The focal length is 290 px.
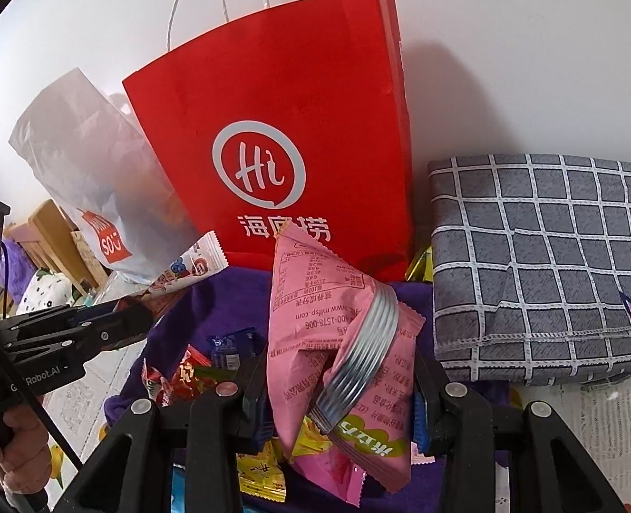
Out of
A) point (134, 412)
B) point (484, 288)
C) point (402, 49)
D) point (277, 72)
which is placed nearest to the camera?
point (134, 412)

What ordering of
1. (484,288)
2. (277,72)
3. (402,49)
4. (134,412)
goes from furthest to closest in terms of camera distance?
(402,49) > (484,288) > (277,72) > (134,412)

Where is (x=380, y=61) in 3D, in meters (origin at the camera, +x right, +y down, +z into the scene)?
(0.036, -0.117, 0.143)

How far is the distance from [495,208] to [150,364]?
39.3 centimetres

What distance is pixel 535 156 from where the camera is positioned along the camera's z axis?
0.236 meters

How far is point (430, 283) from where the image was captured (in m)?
0.268

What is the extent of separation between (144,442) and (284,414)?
0.136 feet

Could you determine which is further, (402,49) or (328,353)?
(402,49)

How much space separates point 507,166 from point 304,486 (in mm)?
351

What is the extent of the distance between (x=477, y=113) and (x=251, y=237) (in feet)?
0.896

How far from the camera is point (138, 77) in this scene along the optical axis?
0.600 ft

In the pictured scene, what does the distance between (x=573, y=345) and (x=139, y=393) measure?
403mm

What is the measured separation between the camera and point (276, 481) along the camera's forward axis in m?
0.154

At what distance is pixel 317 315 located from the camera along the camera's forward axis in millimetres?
90

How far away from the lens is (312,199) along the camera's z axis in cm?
23.3

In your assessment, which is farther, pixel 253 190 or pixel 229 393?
pixel 253 190

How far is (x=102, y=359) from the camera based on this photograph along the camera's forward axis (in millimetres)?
318

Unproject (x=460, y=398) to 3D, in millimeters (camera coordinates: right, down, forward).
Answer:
(41, 41, 69)

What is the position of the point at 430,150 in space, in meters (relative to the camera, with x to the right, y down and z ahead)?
(0.126, -0.119, 0.294)

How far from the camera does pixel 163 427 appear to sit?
66 mm

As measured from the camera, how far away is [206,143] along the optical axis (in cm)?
21.9

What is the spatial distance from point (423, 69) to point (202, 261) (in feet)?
0.883

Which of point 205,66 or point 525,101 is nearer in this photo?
point 205,66
